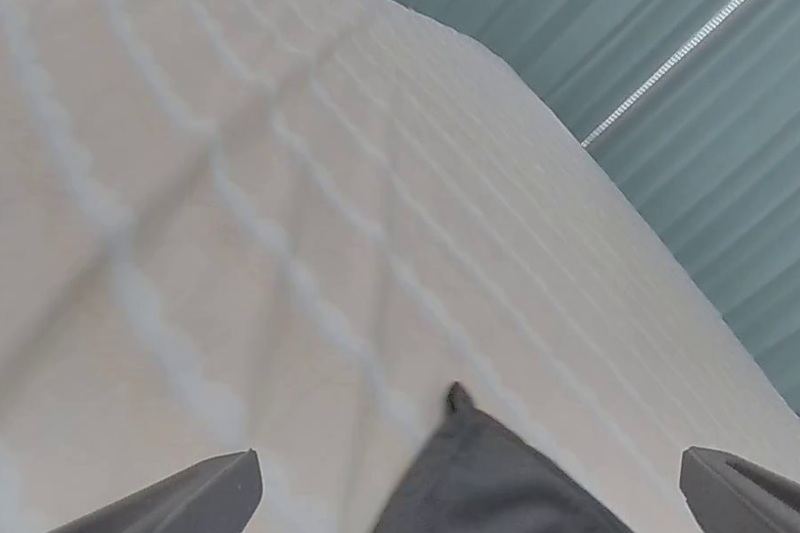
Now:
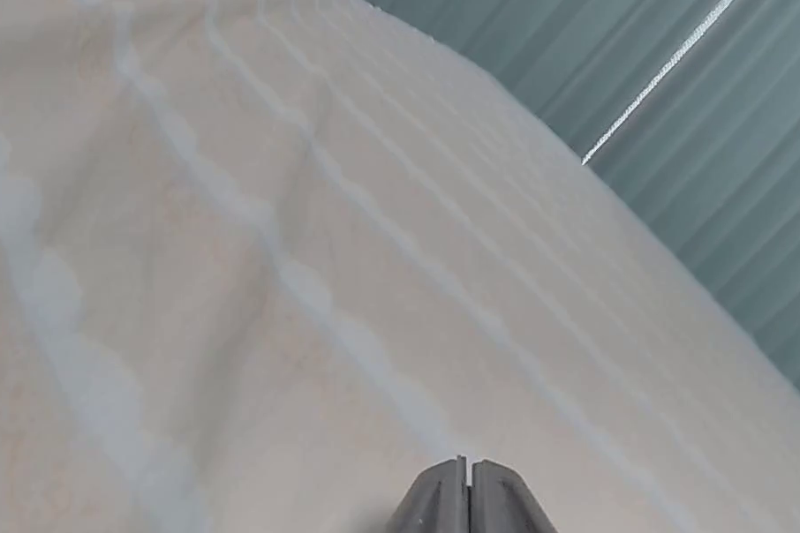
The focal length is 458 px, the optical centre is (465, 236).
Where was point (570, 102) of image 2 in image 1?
[577, 88]
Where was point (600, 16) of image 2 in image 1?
[612, 7]
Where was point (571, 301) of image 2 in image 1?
[552, 278]
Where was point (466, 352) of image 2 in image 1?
[483, 308]
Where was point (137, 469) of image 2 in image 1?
[356, 352]
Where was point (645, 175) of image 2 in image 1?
[640, 159]
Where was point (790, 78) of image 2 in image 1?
[785, 81]
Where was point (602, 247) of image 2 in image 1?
[586, 233]
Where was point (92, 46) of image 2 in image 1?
[261, 117]
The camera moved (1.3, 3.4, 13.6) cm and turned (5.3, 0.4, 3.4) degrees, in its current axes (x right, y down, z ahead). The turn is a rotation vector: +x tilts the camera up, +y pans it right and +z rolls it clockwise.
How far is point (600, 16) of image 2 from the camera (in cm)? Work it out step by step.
Match in image 1: (612, 7)
Lens distortion: too large to triangulate
Depth ≈ 133.6 cm
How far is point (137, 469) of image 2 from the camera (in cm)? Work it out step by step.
Match in image 1: (356, 352)
Lens distortion: too large to triangulate
Depth ≈ 7.1 cm
